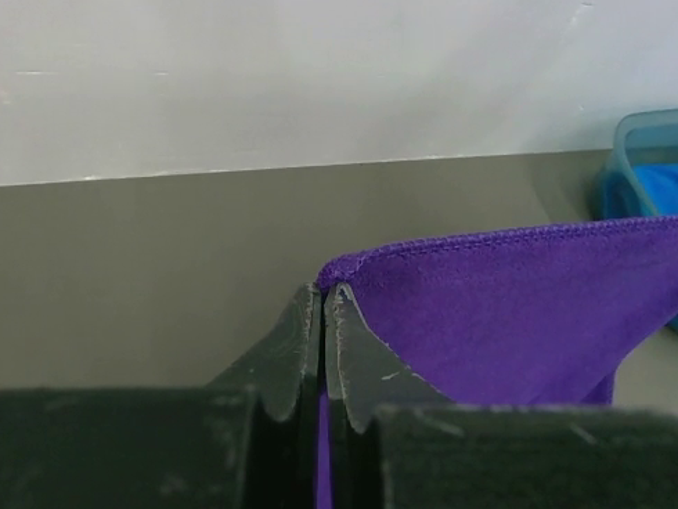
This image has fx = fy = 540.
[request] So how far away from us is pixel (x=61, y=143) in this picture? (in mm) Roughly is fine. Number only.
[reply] 331
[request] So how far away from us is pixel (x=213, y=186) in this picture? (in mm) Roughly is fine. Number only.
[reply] 402
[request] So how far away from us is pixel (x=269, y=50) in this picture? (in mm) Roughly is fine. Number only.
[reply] 325
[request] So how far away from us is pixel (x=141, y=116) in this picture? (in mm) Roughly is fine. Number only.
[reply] 336
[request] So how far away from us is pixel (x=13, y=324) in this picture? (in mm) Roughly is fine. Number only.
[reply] 306
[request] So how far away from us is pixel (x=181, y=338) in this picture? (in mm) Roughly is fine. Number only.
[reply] 338
